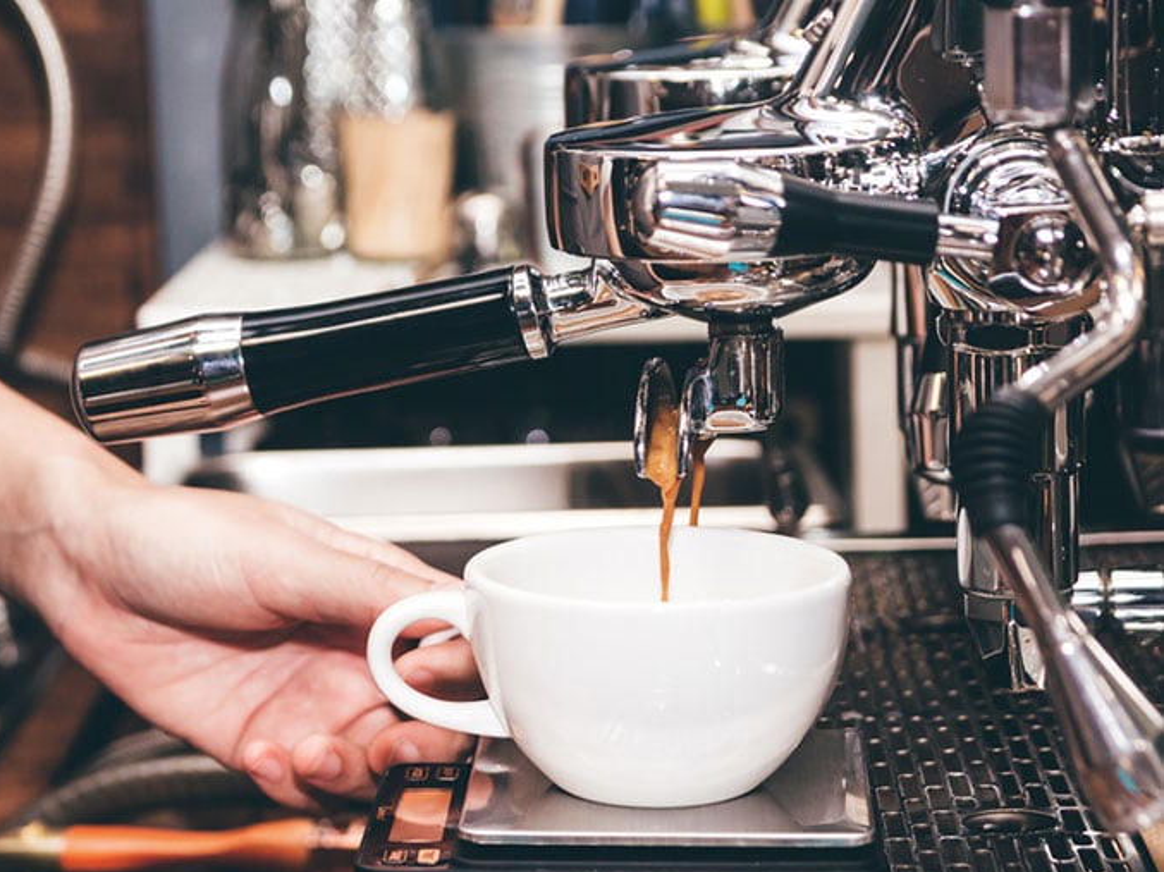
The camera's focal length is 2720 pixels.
Physically, the white ceramic cup @ x=638, y=657 is about 120mm in length.
Along its longest axis, the black portafilter handle @ x=303, y=355 measures 125mm.
